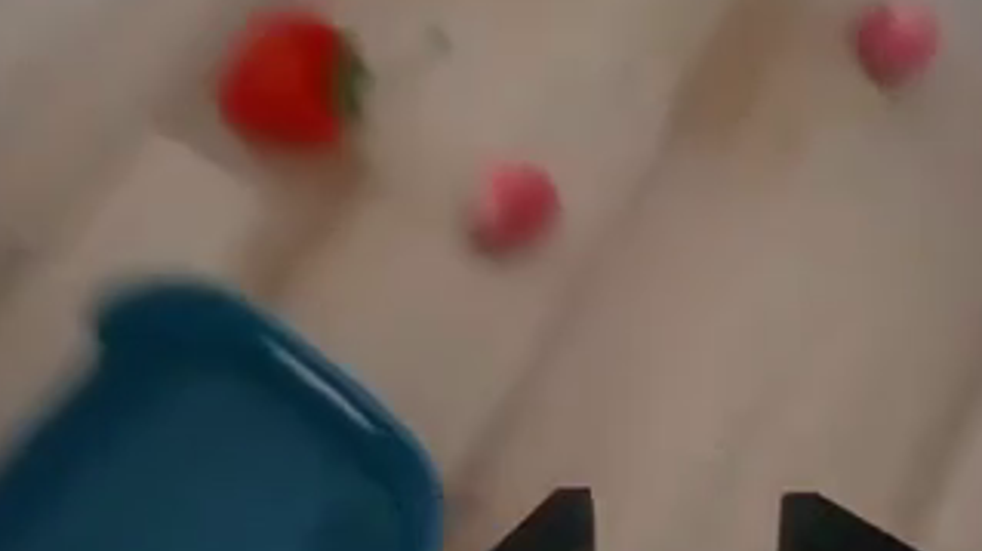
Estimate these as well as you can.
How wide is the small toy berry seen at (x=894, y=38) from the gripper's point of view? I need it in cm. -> 2.7 centimeters
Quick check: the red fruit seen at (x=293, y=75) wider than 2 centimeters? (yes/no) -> yes
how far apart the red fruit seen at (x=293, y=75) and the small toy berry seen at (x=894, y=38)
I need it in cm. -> 19.3 centimeters
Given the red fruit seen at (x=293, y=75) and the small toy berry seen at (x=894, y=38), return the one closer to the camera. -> the red fruit
